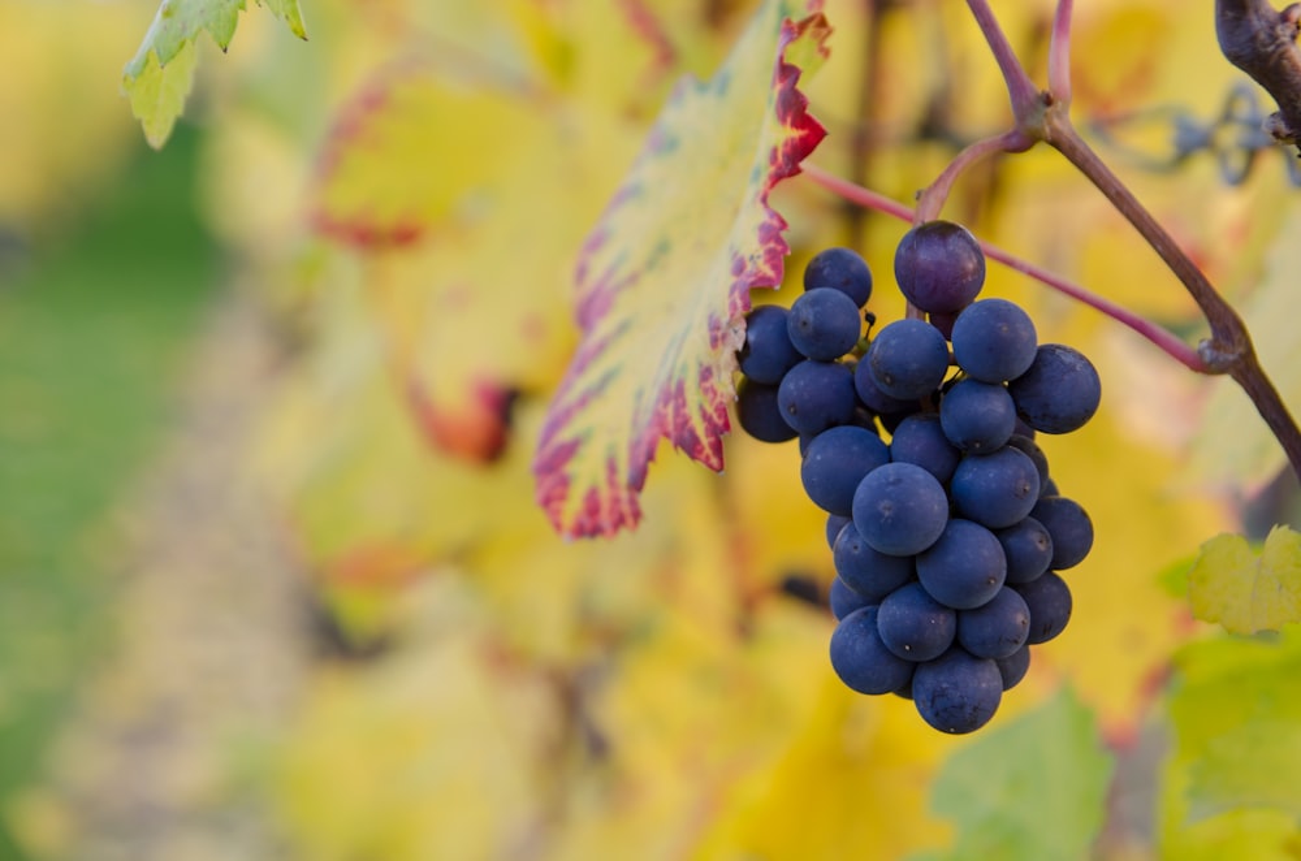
Question: please estimate depth for the single grape @ 900,509
(in cm)
Answer: 27.0 cm

Question: Estimate the distance that separates the vine stem @ 1020,267 and the single grape @ 900,509. (in cm)
Answer: 5.2 cm

Question: For this image, determine the depth of the grape bunch. (in cm)
Answer: 28.0 cm

Question: How far away does the vine stem @ 1020,267 sit from the point where this was shot, in cm?
Answer: 30.1 cm

Question: Need depth of pixel 1002,635 from the camera. (in cm)
Answer: 27.7 cm

